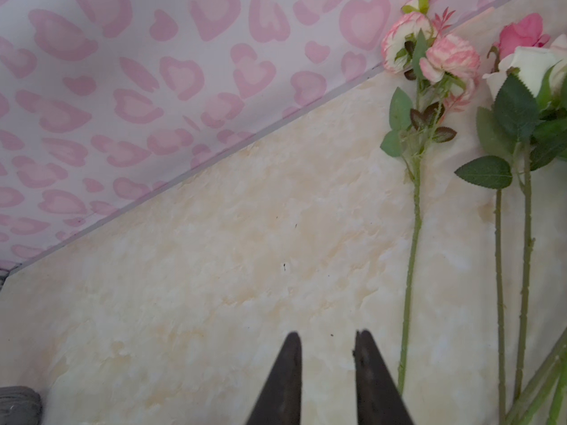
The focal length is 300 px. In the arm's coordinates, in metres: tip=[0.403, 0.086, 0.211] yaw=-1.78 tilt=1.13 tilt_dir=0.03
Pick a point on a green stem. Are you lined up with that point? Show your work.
Green stem: at (500, 292)
Going straight down, the gripper lands at: (431, 378)
Error right in the picture ≈ 0.067 m
Error up in the picture ≈ 0.051 m
Picture right, in the arm's axes = (cos(yaw), sin(yaw)) = (cos(-1.78), sin(-1.78)) = (-0.208, -0.978)
Picture up, in the arm's axes = (-sin(yaw), cos(yaw)) = (0.978, -0.208)
Move = error right × picture right + error up × picture up = 0.067 × (-0.208, -0.978) + 0.051 × (0.978, -0.208) = (0.036, -0.076) m
New position = tip + move = (0.403, 0.086) + (0.036, -0.076) = (0.439, 0.010) m
Distance to move = √(0.036² + (-0.076)²) = 0.084 m
Lined up (within 0.02 m)? 0.084 ≥ 0.02, so no
